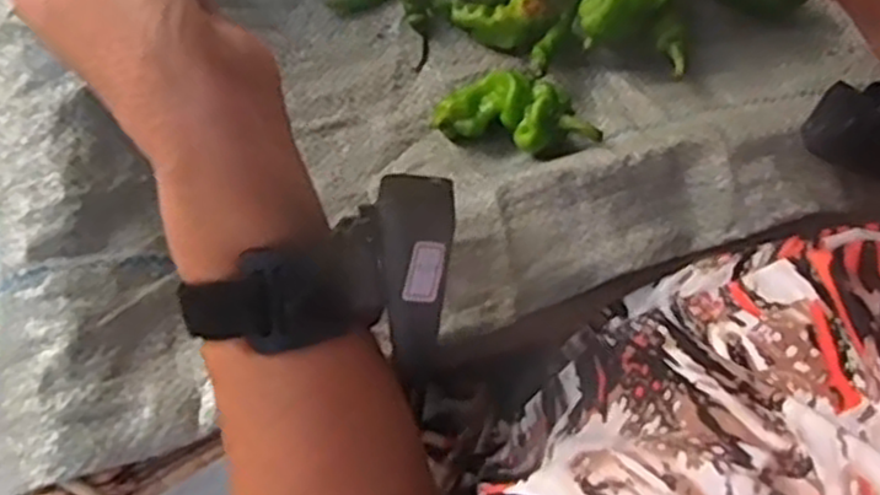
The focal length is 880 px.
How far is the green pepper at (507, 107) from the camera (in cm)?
45.2
